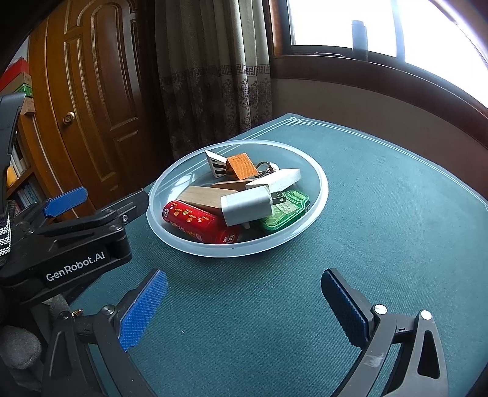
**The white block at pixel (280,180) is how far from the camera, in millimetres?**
Somewhere near 210 millimetres.

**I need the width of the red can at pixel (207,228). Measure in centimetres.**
About 2.8 centimetres.

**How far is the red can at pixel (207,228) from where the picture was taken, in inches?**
The camera is 6.9 inches from the red can at pixel (207,228).

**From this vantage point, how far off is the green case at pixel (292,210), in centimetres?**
Close to 17.7 centimetres.

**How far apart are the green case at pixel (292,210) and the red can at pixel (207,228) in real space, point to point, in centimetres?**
About 8.3 centimetres apart.

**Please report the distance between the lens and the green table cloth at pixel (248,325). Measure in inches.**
Roughly 5.2 inches.

